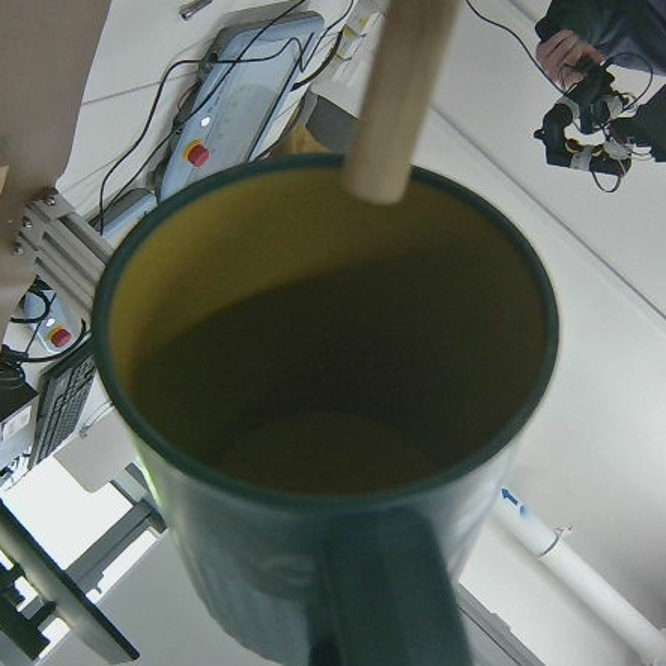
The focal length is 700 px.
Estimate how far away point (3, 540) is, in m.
1.132
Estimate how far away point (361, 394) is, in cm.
18.4
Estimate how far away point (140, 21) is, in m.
0.685
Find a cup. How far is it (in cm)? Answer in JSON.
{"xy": [325, 364], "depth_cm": 17.9}
